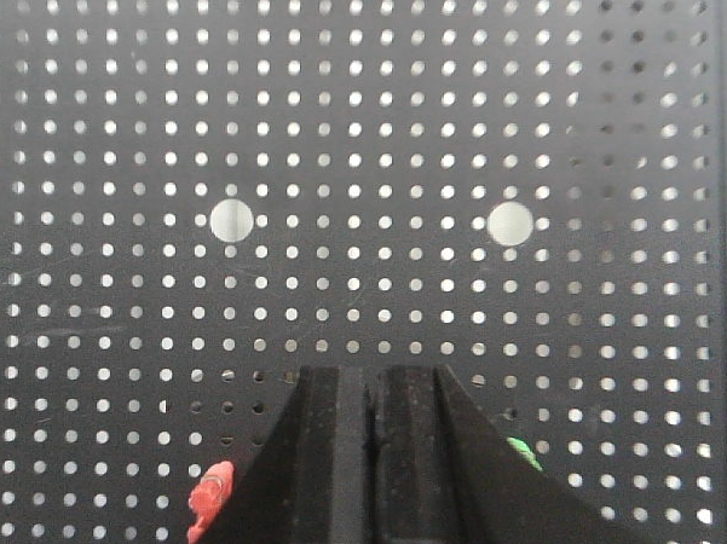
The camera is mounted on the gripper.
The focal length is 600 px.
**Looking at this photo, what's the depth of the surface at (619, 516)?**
291 mm, roughly.

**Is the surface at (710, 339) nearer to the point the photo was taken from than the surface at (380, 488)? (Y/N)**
N

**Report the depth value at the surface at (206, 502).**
It's 280 mm away.

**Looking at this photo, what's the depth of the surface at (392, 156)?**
That's 295 mm.

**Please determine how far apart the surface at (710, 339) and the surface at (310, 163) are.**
It's about 205 mm.

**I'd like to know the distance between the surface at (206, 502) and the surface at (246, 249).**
Around 118 mm.

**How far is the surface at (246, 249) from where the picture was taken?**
297 mm, roughly.

